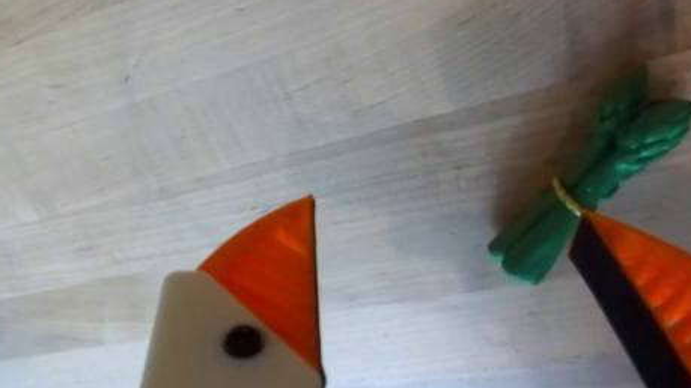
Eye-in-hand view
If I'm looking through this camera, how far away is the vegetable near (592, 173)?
218 millimeters
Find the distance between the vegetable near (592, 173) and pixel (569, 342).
98 millimeters
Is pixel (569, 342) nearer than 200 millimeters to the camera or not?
nope
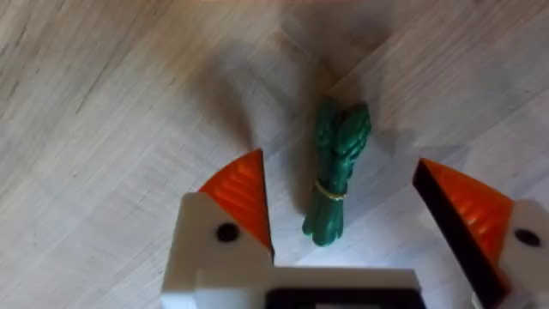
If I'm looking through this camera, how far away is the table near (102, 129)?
185 millimeters
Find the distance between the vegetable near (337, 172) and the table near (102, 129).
141 millimeters
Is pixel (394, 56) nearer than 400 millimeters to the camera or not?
yep
